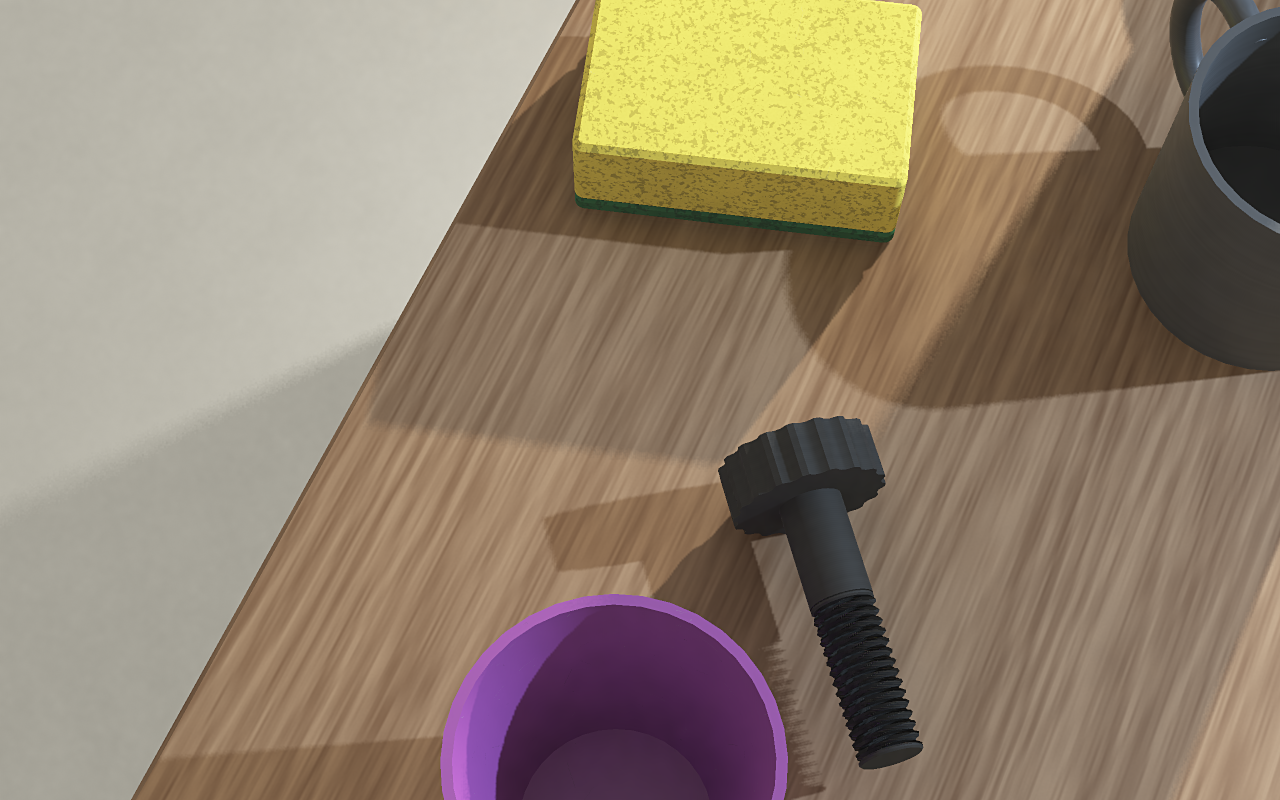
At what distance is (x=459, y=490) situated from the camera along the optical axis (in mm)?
652

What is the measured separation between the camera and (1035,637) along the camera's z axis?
633 millimetres

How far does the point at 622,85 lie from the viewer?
2.186 feet

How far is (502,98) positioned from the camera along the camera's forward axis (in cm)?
173.0

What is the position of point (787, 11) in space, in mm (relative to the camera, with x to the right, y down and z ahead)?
(48, -127, 678)

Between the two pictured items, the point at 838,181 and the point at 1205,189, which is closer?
the point at 1205,189

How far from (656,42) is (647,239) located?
0.07 m

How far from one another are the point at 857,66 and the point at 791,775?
0.23 meters

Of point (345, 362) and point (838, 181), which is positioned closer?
point (838, 181)

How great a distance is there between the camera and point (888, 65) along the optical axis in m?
0.67

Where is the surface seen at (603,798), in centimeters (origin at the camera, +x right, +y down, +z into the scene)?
(-1.1, 11.7, 60.8)

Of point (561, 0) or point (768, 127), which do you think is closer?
point (768, 127)

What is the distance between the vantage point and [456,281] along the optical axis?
68.2 cm

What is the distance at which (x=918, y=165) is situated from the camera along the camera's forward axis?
0.70 m

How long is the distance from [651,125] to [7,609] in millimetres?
1034

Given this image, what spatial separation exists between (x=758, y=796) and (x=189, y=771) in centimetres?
17.7

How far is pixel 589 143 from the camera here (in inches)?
25.88
